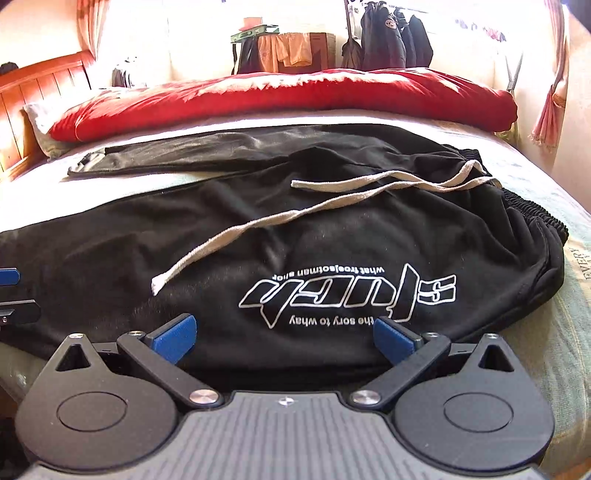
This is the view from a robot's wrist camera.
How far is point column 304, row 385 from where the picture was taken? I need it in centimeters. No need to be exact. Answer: 14 cm.
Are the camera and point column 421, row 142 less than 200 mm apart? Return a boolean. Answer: False
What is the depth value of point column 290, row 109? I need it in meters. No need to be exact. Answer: 0.70 m.
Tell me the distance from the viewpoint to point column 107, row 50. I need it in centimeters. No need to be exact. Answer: 119 cm.
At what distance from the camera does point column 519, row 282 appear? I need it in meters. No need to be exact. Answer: 0.16 m.
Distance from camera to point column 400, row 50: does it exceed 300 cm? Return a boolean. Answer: False
